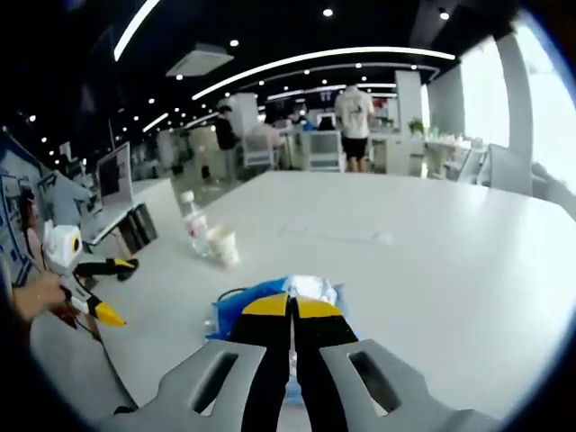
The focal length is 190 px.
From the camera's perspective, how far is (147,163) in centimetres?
378.5

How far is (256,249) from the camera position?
1.569 ft

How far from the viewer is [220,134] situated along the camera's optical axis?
314.0 cm

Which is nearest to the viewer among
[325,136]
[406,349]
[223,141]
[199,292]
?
[406,349]

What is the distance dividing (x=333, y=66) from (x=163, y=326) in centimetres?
534.3

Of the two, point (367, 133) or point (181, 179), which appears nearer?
point (367, 133)

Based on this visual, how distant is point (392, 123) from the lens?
176.30 inches

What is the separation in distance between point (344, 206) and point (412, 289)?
38.6cm

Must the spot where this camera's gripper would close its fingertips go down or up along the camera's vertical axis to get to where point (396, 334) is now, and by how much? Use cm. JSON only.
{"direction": "down", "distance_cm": 13.3}

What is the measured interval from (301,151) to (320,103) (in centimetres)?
113.9

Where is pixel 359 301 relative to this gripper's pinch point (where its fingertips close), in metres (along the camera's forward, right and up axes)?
(0.169, 0.108, -0.101)

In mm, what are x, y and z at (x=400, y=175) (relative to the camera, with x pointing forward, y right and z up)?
(2622, 1722, 594)

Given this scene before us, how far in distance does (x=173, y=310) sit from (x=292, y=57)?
4219mm

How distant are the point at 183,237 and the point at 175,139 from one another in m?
4.975

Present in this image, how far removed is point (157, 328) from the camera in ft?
0.842

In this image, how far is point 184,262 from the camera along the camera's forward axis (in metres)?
0.453

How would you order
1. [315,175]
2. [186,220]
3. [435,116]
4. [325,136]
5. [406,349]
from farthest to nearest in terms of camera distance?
[435,116] > [325,136] > [315,175] > [186,220] > [406,349]

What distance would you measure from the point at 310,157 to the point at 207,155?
3118mm

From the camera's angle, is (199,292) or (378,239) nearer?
(199,292)

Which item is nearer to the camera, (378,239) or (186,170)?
(378,239)

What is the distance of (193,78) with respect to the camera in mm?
3091

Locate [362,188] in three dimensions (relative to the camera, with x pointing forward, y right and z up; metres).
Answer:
(0.762, 0.297, 0.102)

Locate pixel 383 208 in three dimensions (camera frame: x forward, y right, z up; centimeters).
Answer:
(58.2, 30.5, 1.5)

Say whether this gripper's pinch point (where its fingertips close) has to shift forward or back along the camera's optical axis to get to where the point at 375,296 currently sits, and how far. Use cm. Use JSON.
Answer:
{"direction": "forward", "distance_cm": 16.9}

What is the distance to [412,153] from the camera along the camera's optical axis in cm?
252.6

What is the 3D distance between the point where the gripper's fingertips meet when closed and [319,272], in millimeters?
264

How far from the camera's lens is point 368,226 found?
505 mm
